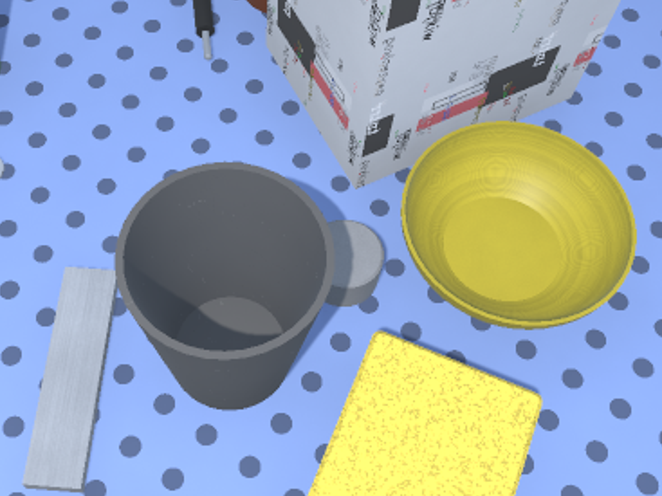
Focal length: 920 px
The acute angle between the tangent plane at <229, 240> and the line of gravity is 7°.
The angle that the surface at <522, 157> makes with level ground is 51°.
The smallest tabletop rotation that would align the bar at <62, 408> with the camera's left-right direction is 88°.
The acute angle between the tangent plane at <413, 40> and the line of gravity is 0°.
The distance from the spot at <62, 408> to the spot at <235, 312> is 3.4 inches.
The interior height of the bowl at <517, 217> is 1.2 inches.
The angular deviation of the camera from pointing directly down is 27°.
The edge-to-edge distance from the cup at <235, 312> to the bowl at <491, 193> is 2.1 inches.
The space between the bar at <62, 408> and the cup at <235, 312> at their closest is 1.0 inches.
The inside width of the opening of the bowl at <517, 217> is 3.9 inches.
